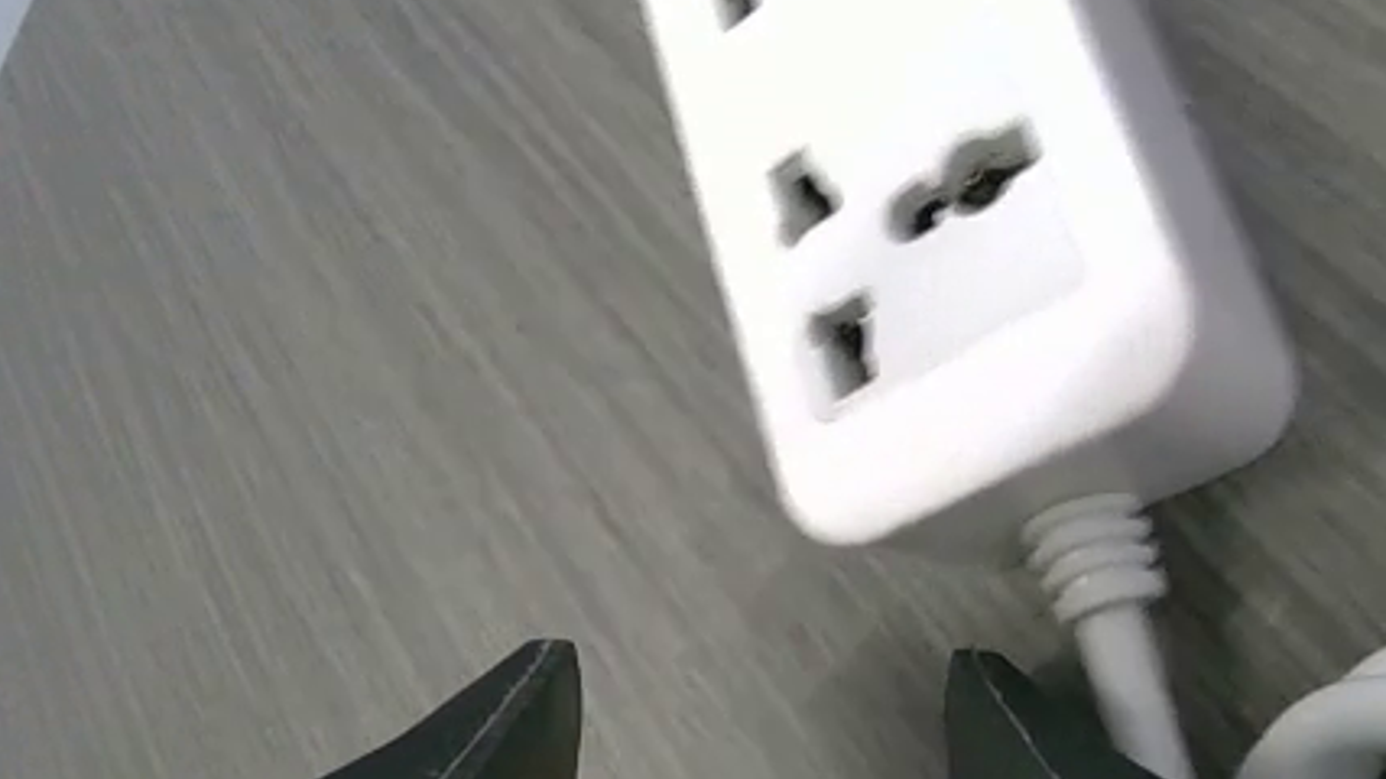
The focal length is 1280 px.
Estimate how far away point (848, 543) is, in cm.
13.4
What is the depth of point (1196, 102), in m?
0.14
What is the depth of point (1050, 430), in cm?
12.1
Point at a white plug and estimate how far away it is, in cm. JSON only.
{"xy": [994, 300], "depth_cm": 12.4}
